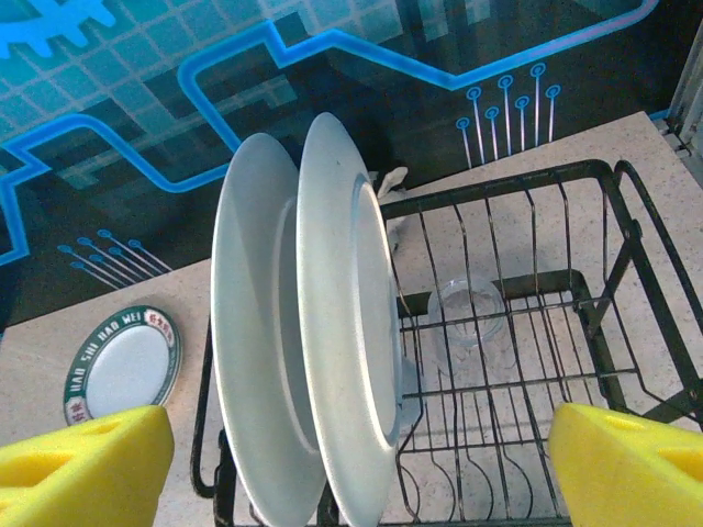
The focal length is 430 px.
Q1. How far from the tips of my gripper is the white plate at pixel x=259, y=370? Measure in centimetres. Roughly is fine.
A1. 8

